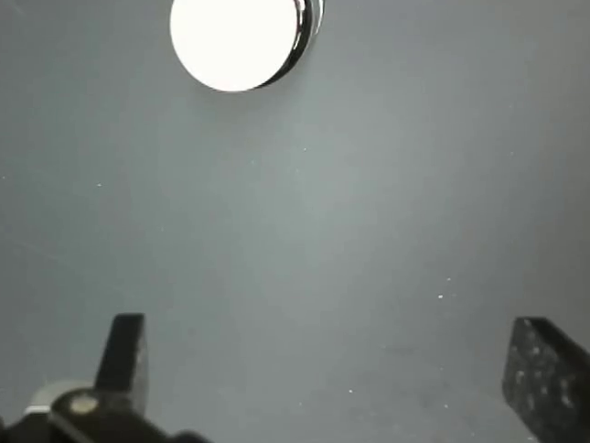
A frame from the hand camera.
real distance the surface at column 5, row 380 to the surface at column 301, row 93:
33cm
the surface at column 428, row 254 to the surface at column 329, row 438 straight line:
16cm
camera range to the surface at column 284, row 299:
47cm
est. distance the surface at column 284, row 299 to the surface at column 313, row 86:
15cm
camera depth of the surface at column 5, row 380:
52cm
